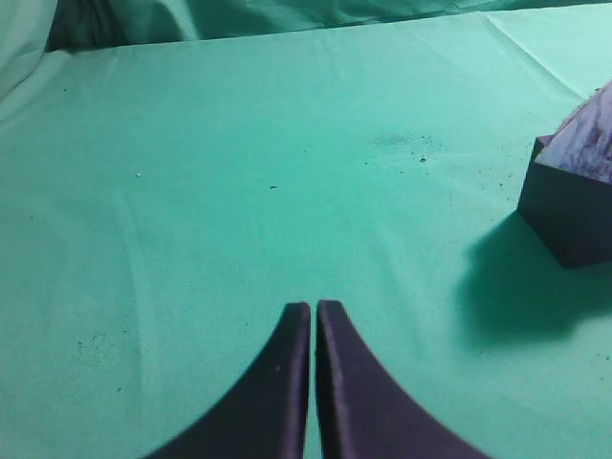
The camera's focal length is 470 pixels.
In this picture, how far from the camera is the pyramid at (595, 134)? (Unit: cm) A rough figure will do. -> 28
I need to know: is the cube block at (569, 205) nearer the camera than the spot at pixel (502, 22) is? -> yep
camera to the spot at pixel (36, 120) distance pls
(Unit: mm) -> 518
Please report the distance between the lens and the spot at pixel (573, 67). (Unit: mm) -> 528
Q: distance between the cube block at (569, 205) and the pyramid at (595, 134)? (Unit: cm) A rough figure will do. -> 4
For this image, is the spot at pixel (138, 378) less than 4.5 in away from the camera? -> nope
